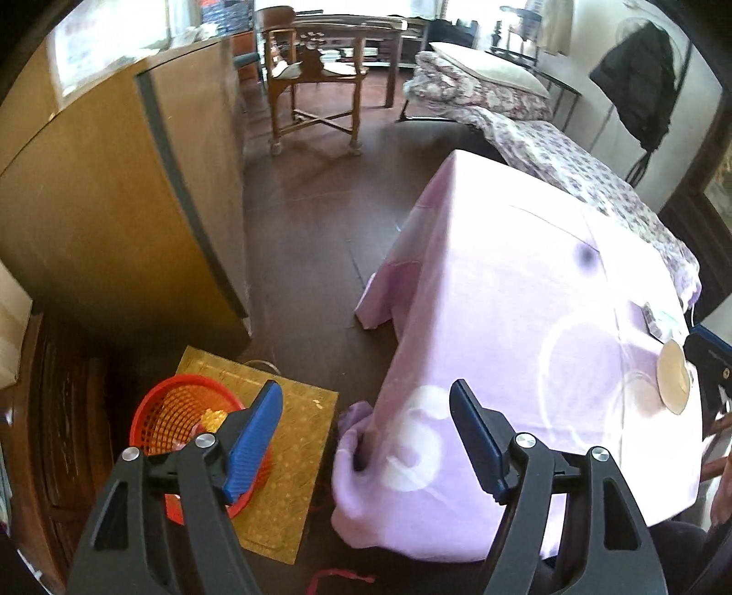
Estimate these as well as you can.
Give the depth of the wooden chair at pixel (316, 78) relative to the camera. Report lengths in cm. 86.9 centimetres.
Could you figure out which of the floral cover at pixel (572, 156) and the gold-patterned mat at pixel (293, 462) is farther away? The floral cover.
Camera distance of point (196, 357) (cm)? 51.4 centimetres.
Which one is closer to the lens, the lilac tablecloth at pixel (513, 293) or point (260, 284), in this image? The lilac tablecloth at pixel (513, 293).
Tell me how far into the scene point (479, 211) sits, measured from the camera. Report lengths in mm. 293 millimetres.
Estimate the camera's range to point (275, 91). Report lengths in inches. 35.8 inches.
